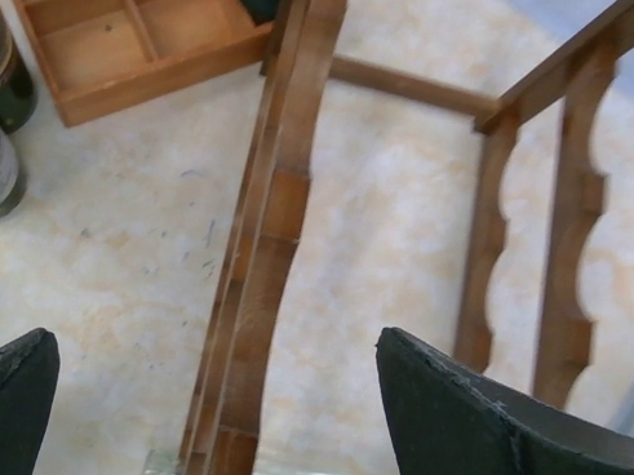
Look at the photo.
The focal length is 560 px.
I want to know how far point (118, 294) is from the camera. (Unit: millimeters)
435
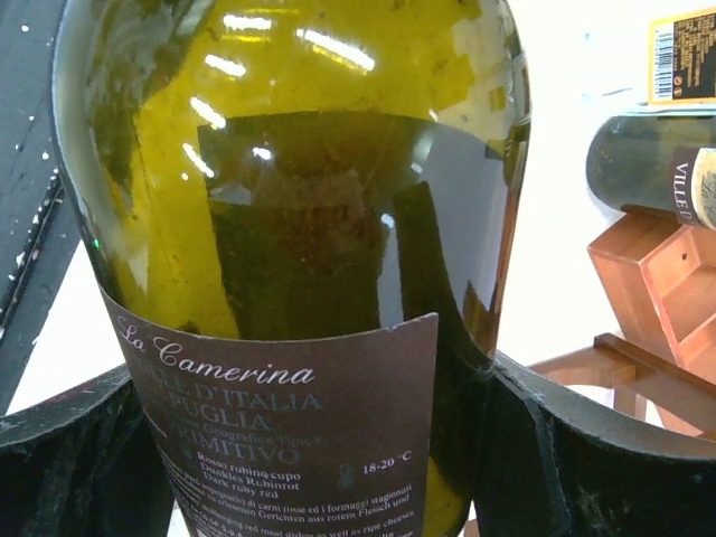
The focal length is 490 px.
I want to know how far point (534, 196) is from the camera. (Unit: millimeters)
351
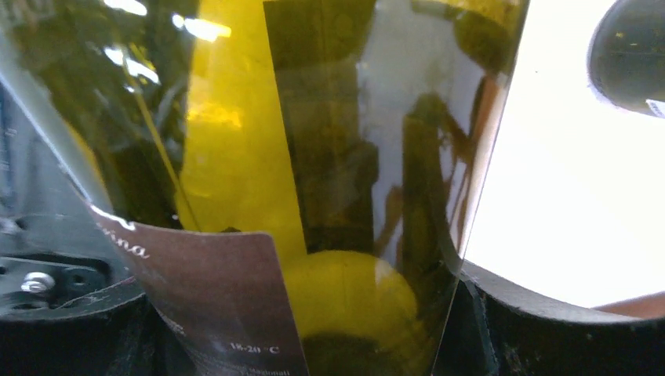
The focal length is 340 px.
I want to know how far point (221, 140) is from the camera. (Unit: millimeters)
48
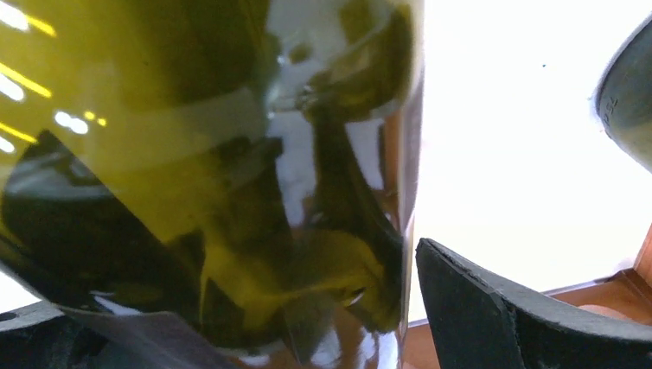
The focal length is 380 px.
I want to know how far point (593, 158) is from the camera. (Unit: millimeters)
186
